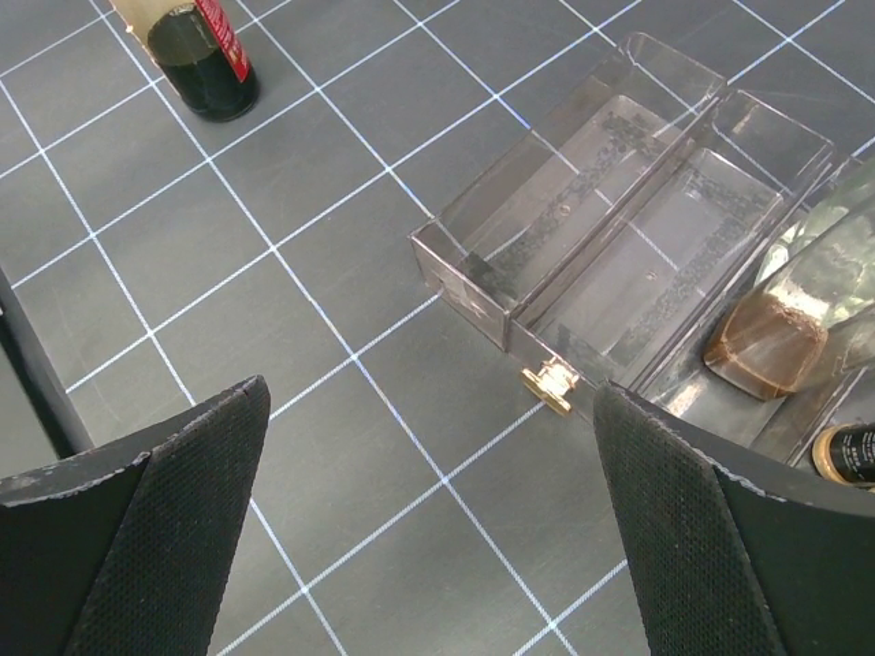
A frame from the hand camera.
Please report the left/right offset of the tall bottle at pixel (189, 37) from the gripper. Answer in a sentence.
The arm's lateral step to align the jaws with the tall bottle at pixel (189, 37) is 0.174 metres to the left.

What distance along the pointing axis separates the jaws from the tall bottle at pixel (189, 37)? Answer in a sentence.
Ignoring sideways offset, the tall bottle at pixel (189, 37) is ahead of the fingertips along the gripper's pointing direction by 0.312 metres.

